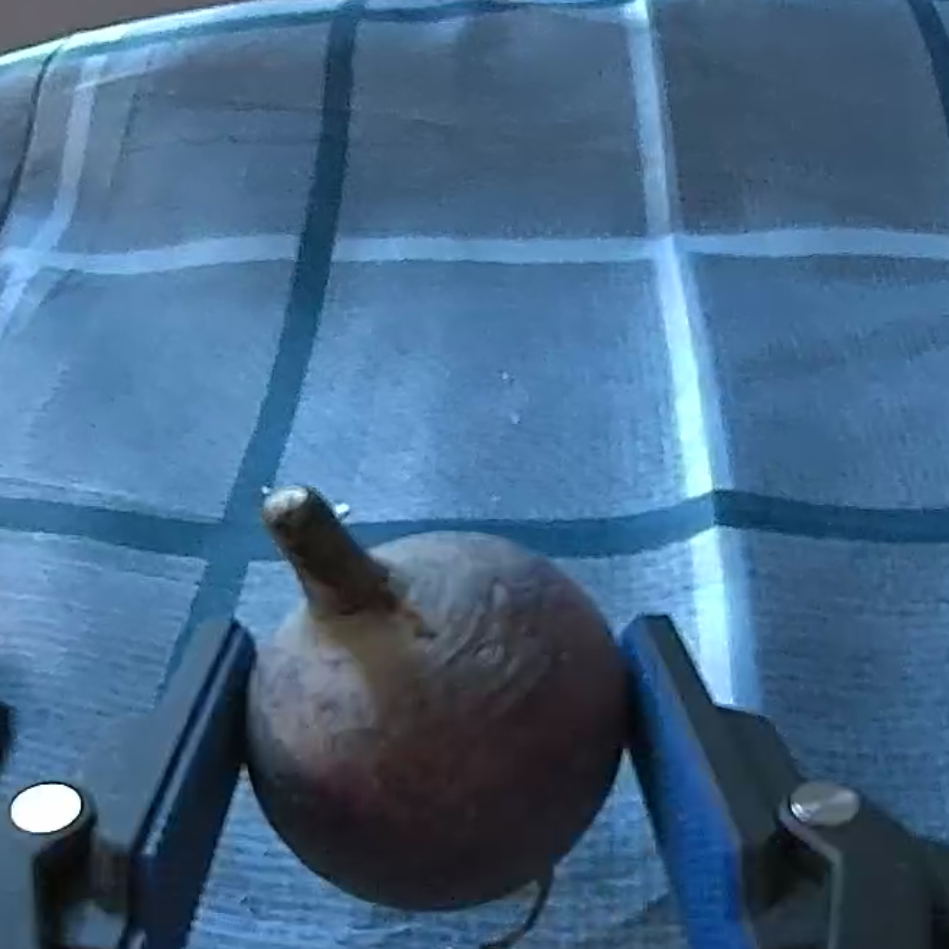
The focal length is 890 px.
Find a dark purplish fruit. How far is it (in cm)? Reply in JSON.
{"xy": [443, 695], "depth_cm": 8.9}
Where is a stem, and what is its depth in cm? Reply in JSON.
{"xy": [339, 579], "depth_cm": 9.6}
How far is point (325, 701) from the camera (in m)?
0.092
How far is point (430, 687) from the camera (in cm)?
9.0
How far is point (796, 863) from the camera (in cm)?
6.8
